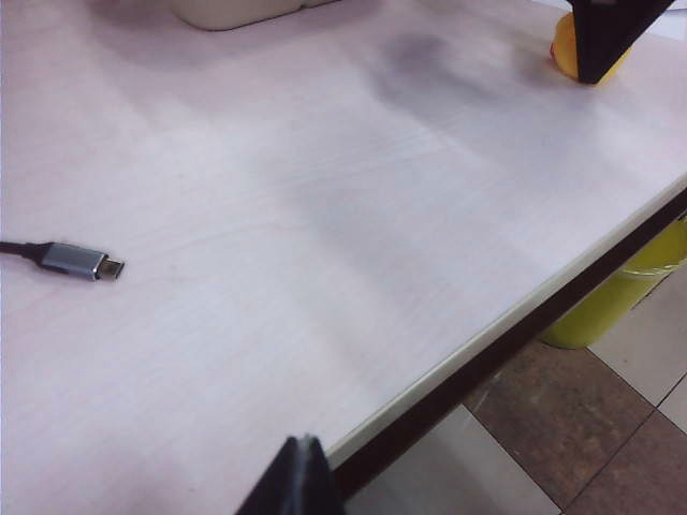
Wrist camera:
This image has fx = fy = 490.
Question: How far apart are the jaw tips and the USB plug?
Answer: 13.4 centimetres from the fingertips.

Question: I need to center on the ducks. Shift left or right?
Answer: Right for the ducks.

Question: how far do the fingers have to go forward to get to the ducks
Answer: 24.6 centimetres from the fingertips.

